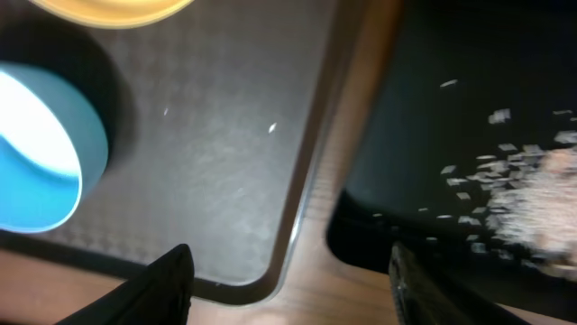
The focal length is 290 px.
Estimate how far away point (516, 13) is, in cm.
16.9
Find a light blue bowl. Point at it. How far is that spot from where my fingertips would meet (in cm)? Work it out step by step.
Where the fingertips would meet: at (285, 268), depth ≈ 9.5 cm
Light blue bowl: at (52, 135), depth ≈ 23.1 cm
Forward = object depth − fingertip depth = 23.1 − 9.5 = 13.6 cm
Right of the fingertips ≈ -18.6 cm
Down from the fingertips ≈ -5.5 cm
Distance = √(forward² + right² + down²) = √(13.6² + (-18.6)² + (-5.5)²) = 23.7 cm
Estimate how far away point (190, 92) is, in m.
0.207
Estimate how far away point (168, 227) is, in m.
0.258
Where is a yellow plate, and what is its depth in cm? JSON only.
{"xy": [105, 13], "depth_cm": 18.3}
